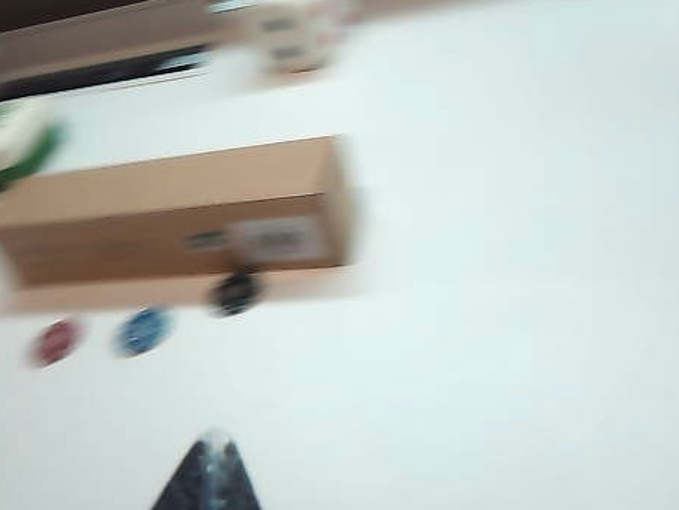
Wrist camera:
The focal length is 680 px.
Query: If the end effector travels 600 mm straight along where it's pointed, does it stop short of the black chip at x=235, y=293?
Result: Nope
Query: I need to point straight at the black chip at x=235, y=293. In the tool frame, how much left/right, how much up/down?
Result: Left by 28 mm; down by 241 mm
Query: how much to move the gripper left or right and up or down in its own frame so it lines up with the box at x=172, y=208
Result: Left by 71 mm; down by 183 mm
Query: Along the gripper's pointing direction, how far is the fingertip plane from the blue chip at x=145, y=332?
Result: 291 mm
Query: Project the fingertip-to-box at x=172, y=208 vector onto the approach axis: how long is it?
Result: 329 mm
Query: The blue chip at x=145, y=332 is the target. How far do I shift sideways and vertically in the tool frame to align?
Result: Left by 91 mm; down by 264 mm
